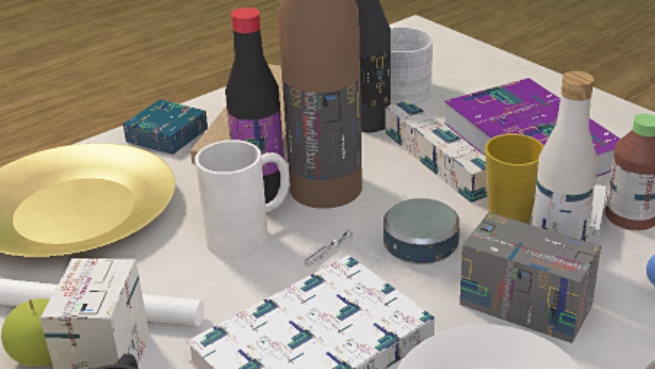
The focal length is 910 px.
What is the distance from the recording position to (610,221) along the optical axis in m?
1.037

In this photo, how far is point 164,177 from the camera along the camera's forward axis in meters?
1.117

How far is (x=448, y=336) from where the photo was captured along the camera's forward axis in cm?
86.3

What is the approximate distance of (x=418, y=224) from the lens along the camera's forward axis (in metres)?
0.991

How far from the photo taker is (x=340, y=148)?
1.045 m

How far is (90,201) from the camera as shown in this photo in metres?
1.112

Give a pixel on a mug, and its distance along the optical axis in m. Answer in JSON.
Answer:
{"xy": [236, 196], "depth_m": 0.971}

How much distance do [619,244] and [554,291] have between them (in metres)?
0.189

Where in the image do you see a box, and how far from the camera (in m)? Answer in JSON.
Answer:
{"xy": [166, 127], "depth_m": 1.204}

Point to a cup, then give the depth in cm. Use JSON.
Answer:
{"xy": [511, 179], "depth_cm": 97.8}

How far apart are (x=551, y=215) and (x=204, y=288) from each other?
36.8cm

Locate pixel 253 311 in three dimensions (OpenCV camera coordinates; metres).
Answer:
(-0.070, 0.122, 0.900)

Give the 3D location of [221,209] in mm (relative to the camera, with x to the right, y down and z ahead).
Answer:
(-110, 26, 980)

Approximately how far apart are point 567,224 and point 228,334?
0.350 m

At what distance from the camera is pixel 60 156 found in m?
1.171

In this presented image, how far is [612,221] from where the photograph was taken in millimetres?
1034
